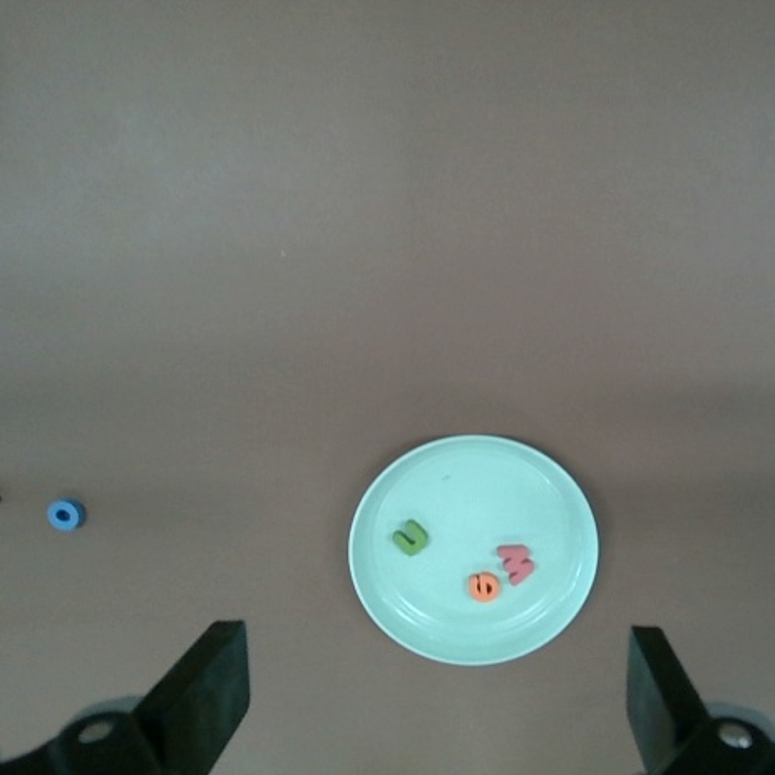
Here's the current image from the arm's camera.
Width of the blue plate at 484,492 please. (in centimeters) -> 19.7 centimeters
